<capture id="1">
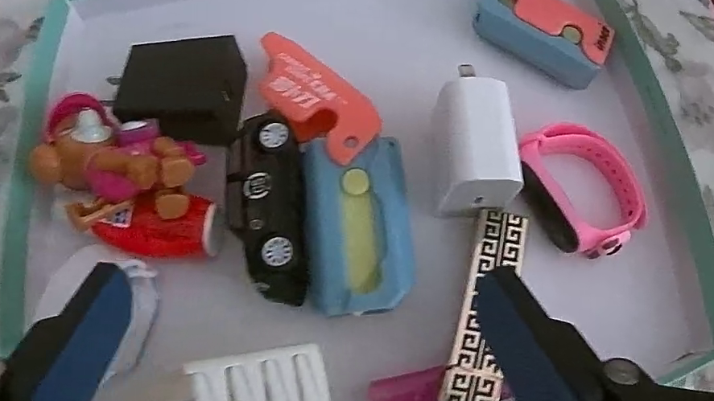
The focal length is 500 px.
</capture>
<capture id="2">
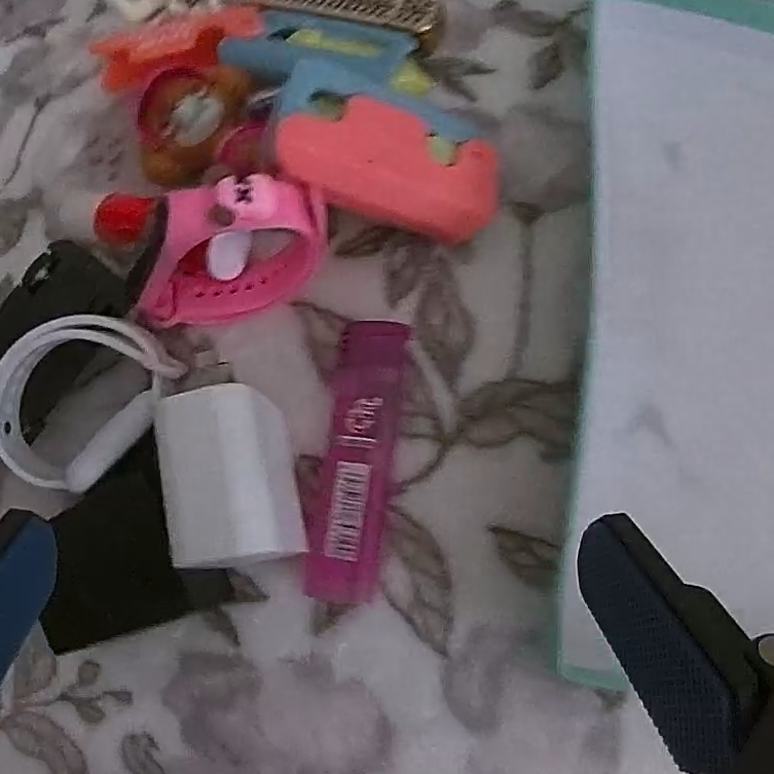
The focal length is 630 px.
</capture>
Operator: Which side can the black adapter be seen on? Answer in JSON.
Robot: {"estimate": "left"}
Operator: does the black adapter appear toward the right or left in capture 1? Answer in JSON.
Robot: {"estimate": "left"}
